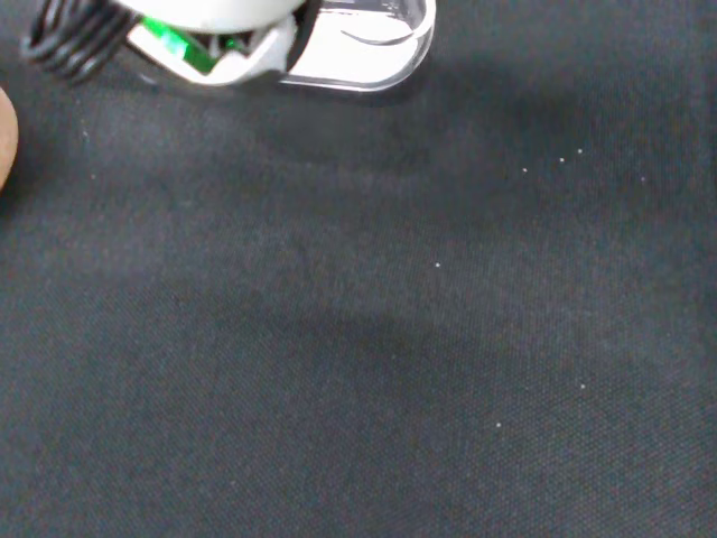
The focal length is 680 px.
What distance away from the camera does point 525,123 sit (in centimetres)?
16.8

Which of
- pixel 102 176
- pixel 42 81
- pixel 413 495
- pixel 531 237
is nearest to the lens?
pixel 413 495

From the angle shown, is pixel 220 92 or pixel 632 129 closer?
pixel 632 129

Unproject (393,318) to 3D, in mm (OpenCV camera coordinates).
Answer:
(7, 10, 145)

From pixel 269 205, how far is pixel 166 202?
0.085ft

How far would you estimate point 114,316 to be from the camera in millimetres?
152

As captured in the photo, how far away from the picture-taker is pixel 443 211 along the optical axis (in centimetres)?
15.8

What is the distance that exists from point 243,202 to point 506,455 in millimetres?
84

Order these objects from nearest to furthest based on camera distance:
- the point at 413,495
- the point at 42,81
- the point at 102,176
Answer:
the point at 413,495
the point at 102,176
the point at 42,81

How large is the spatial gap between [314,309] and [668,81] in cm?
10.5

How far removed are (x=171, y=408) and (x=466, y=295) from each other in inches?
2.57

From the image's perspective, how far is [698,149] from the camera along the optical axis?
0.521 ft

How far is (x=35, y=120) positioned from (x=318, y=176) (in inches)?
3.24

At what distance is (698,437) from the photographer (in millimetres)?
126

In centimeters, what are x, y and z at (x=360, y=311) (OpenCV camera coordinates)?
(0.0, 0.9, 14.6)

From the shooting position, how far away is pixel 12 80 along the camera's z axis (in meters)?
0.197

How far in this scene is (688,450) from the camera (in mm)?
125

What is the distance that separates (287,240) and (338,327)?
26mm

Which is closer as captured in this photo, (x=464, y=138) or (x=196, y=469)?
(x=196, y=469)

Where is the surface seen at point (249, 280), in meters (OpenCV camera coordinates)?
(-0.025, 0.002, 0.153)

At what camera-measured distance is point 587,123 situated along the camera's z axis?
6.55 inches

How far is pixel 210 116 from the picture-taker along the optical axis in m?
0.181

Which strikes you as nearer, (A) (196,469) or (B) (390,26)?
(A) (196,469)
